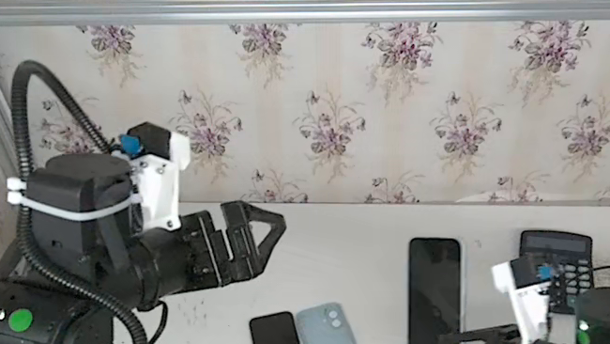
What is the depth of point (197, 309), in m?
1.091
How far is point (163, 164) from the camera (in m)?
0.581
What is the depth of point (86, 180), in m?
0.460
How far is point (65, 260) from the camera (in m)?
0.473
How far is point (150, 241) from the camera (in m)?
0.555
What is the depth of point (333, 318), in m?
1.076
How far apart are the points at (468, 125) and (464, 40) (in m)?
0.160
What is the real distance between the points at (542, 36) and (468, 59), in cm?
11.8
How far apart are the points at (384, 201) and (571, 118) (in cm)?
35.5
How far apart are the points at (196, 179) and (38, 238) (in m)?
0.779
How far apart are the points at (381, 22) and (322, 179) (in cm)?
30.1
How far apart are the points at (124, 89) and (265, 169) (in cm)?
27.0
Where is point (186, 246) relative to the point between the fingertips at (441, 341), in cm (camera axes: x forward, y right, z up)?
-20.3, -24.2, 10.0
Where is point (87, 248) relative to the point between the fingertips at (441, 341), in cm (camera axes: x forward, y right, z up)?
-30.0, -28.8, 9.5
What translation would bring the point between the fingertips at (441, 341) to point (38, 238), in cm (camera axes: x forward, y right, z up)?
-30.8, -31.8, 10.2
